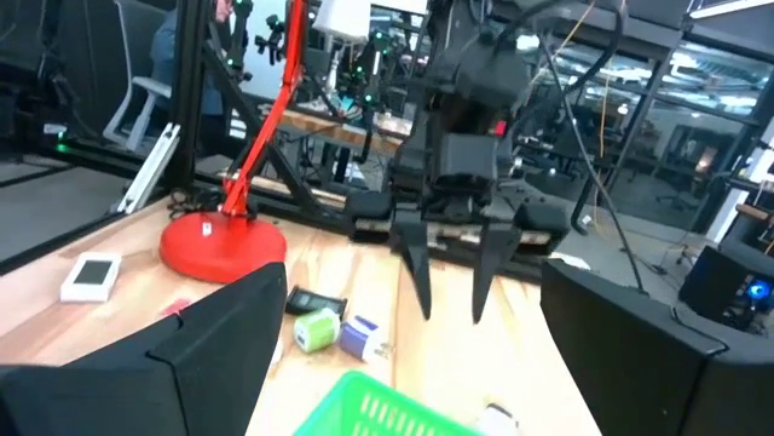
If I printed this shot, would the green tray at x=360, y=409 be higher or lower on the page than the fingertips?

lower

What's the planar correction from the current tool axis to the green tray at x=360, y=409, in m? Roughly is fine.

0.03 metres to the left, 0.17 metres down

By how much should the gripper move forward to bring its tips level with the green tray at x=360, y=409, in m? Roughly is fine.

approximately 0.11 metres

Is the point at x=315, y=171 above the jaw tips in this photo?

yes

